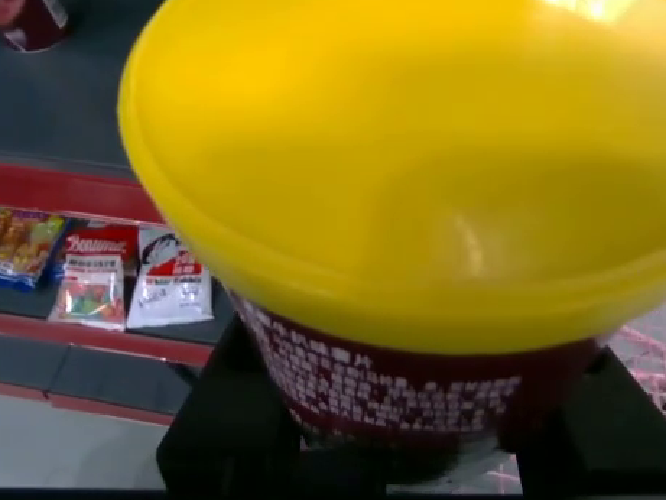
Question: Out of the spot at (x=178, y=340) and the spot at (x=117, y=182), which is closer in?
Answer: The spot at (x=117, y=182).

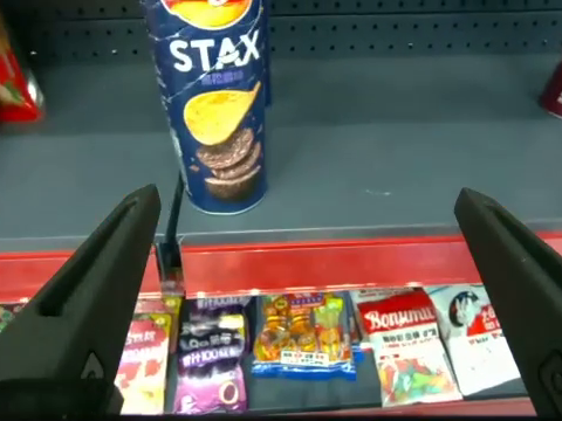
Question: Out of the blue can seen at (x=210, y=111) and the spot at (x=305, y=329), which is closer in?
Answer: The blue can seen at (x=210, y=111).

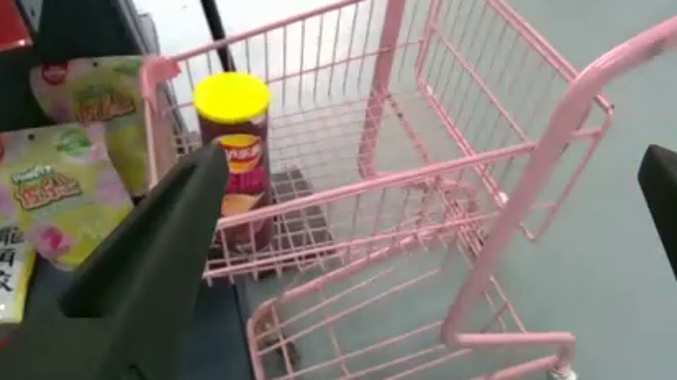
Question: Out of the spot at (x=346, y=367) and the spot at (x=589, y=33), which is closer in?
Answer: The spot at (x=346, y=367).

